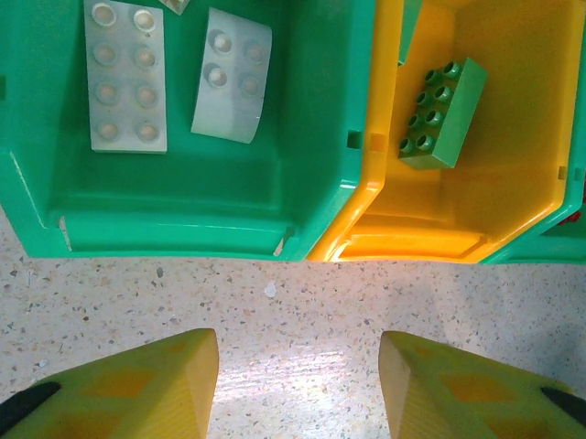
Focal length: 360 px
**Please verify whether the lens is less than 0.1 meters from the point at (543, 134).**
No.

**Taking depth into account, what's the distance between the point at (74, 338) and the yellow bin located at (403, 245)?**
About 0.177 meters.

**How far are the point at (60, 203) and the point at (543, 134) from each other?**
About 0.229 meters.

**Depth to the yellow bin located at (403, 245), please.**
About 0.196 meters.

**How far away from the viewer does the point at (269, 423) sit?**
About 0.219 meters.

